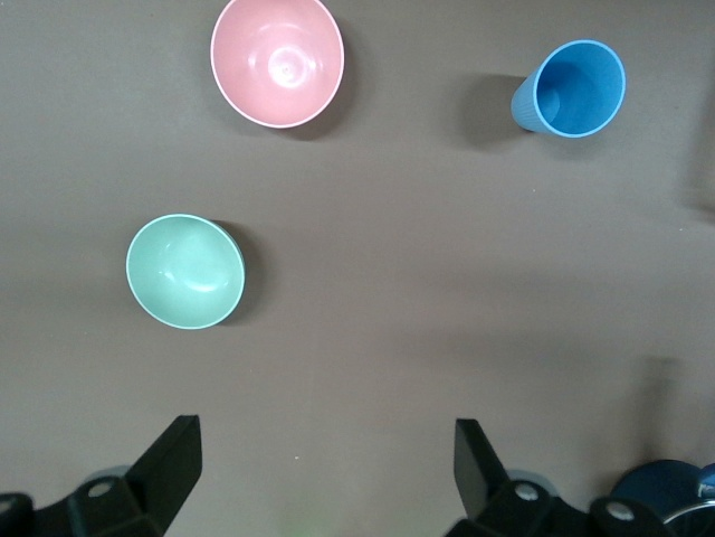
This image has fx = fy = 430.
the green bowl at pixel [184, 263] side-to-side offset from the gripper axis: left 205 mm
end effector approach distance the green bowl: 382 mm
